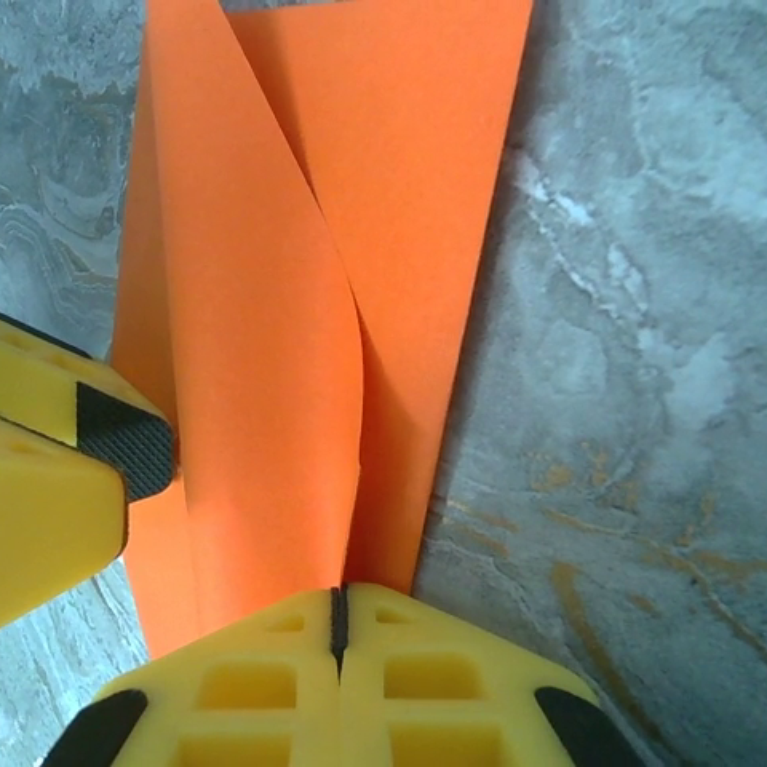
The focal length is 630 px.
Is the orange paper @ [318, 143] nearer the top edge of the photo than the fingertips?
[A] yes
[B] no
A
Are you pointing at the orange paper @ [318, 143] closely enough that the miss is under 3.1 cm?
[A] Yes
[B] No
B
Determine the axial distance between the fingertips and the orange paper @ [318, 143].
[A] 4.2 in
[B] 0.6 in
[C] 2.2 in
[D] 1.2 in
D
